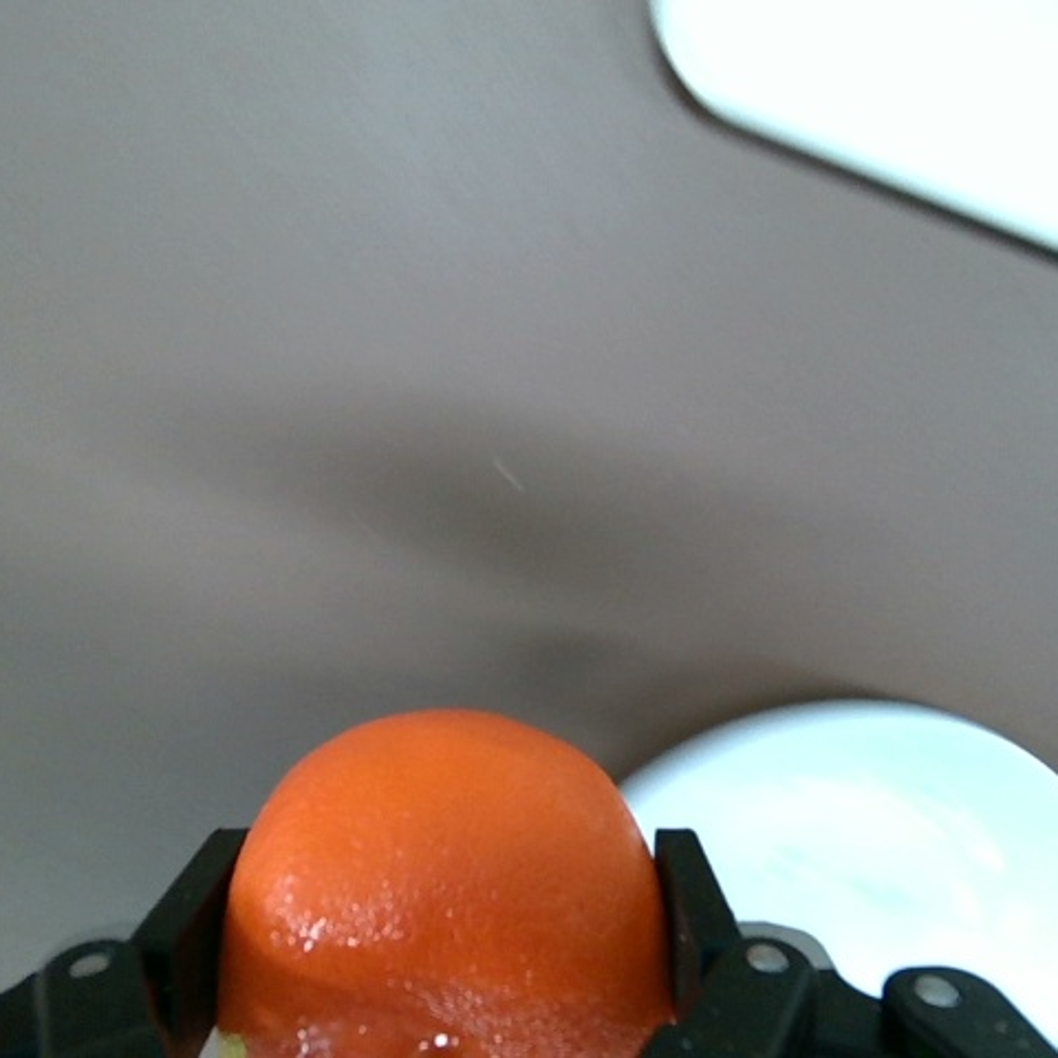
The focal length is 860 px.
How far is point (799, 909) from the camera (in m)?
0.350
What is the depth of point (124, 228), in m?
0.266
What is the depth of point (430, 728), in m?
0.142
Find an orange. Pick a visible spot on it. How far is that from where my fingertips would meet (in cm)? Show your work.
Where the fingertips would meet: at (453, 861), depth ≈ 16.4 cm
Orange: at (444, 882), depth ≈ 12.0 cm
Forward = object depth − fingertip depth = 12.0 − 16.4 = -4.4 cm
Right of the fingertips ≈ 0.1 cm
Down from the fingertips ≈ -1.4 cm
Distance = √(forward² + right² + down²) = √((-4.4)² + 0.1² + (-1.4)²) = 4.6 cm
